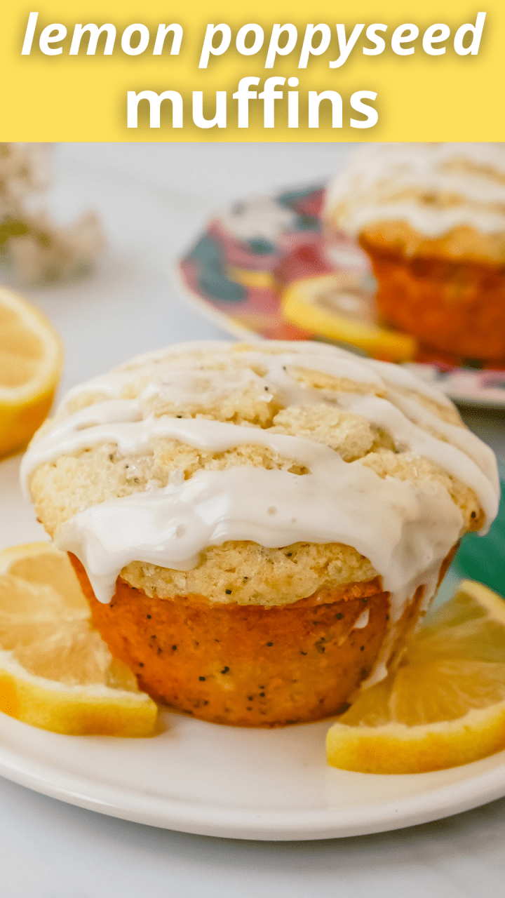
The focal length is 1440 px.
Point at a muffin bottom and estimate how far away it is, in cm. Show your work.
Pixel: (251, 649)
Edge pixels: (108, 644), (396, 652)
Size in pixels = √((396 − 108)² + (652 − 644)²) = 288 px
Real size ≈ 5.3 cm
Depth = focal length × real size ÷ size in pixels = 1440 × 5.3 ÷ 288 = 26.5 cm
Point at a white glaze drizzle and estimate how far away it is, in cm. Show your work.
Pixel: (262, 493)
Edge pixels: (25, 457), (496, 486)
Size in pixels = √((496 − 25)² + (486 − 457)²) = 472 px
Real size ≈ 8.4 cm
Depth = focal length × real size ÷ size in pixels = 1440 × 8.4 ÷ 472 = 25.6 cm
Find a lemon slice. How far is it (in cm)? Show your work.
Pixel: (344, 315)
Edge pixels: (290, 286), (415, 353)
Size in pixels = √((415 − 290)² + (353 − 286)²) = 142 px
Real size ≈ 4.2 cm
Depth = focal length × real size ÷ size in pixels = 1440 × 4.2 ÷ 142 = 42.6 cm
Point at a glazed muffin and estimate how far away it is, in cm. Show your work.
Pixel: (259, 517)
Edge pixels: (37, 513), (489, 521)
Size in pixels = √((489 − 37)² + (521 − 513)²) = 452 px
Real size ≈ 8.3 cm
Depth = focal length × real size ÷ size in pixels = 1440 × 8.3 ÷ 452 = 26.4 cm
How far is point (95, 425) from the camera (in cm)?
27.4
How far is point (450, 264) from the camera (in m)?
0.42
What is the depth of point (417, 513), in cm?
25.7
